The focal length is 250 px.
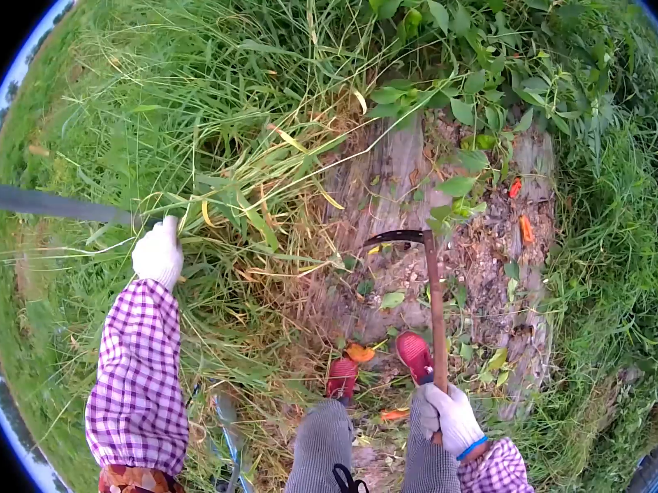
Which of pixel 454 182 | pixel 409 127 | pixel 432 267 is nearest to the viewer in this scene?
pixel 454 182

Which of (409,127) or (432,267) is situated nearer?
(432,267)

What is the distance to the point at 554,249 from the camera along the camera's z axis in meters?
0.691

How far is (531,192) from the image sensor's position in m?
0.712

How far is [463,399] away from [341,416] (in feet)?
1.528

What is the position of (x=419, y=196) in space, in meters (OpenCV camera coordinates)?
(0.276, -0.155, 0.736)

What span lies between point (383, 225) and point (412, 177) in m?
0.181

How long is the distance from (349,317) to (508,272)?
1.877 feet

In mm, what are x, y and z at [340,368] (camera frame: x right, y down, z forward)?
(31, 404, 767)

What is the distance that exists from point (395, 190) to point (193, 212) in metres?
0.573

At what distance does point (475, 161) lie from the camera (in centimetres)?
32.7

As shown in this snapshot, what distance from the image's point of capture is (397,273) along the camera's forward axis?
0.759 meters

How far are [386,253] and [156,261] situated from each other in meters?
0.618

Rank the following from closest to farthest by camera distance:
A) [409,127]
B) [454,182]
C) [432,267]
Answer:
[454,182] → [432,267] → [409,127]

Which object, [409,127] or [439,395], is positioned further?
[409,127]

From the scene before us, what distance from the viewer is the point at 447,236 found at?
0.750 metres

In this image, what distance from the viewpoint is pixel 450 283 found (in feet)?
2.434

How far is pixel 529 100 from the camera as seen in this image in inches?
12.35

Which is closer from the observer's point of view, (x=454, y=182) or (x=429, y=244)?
(x=454, y=182)

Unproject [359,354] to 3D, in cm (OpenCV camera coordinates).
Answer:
(9.5, 34.7, 75.6)

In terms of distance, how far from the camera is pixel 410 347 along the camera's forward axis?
66.6 centimetres

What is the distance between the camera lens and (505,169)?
71.0cm

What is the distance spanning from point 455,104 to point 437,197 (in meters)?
0.465
